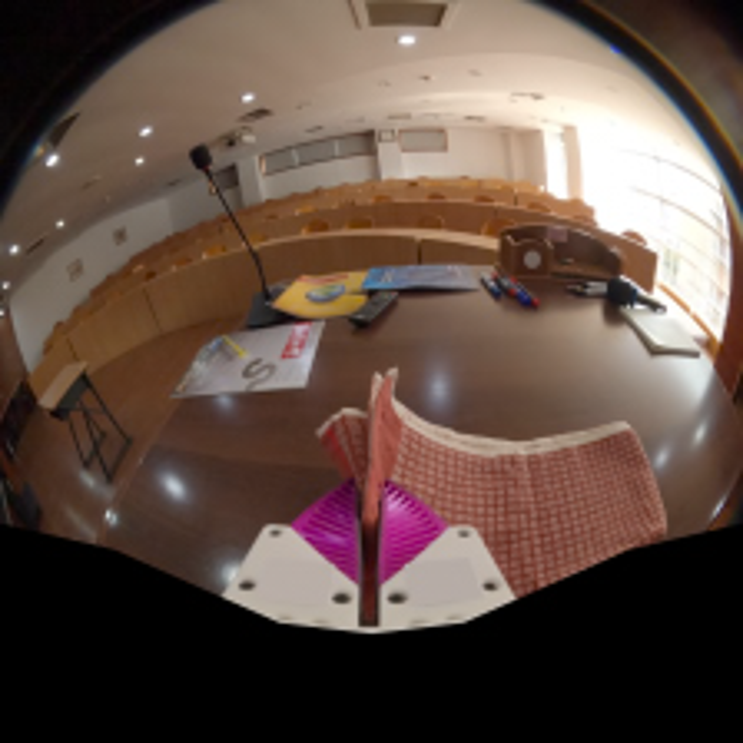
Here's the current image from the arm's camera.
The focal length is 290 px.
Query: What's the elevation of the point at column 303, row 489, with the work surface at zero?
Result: 0.000 m
